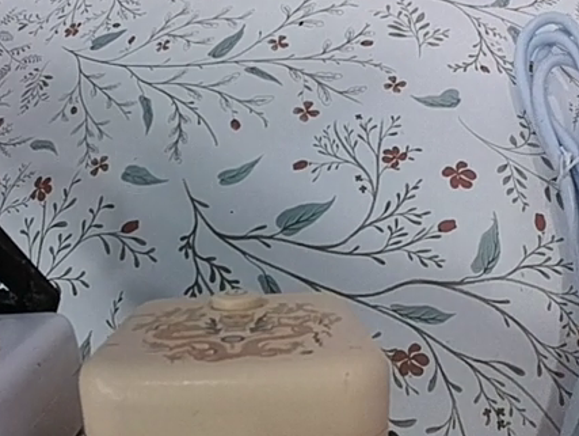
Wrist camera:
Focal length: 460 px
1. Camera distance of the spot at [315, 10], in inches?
Looks like 11.7 inches.
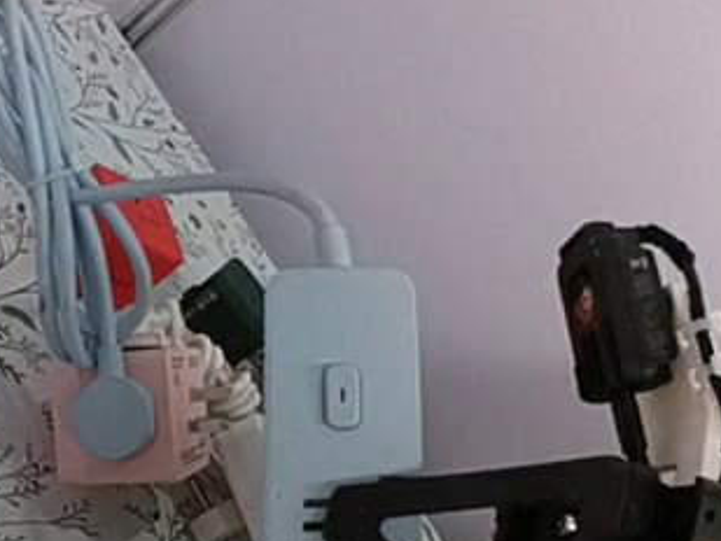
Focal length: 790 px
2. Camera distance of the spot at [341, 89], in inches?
Looks like 32.1 inches.
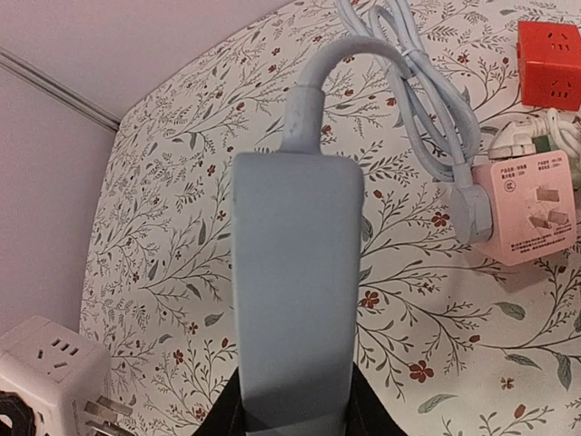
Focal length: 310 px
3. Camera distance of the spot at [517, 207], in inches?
Looks like 5.4 inches.
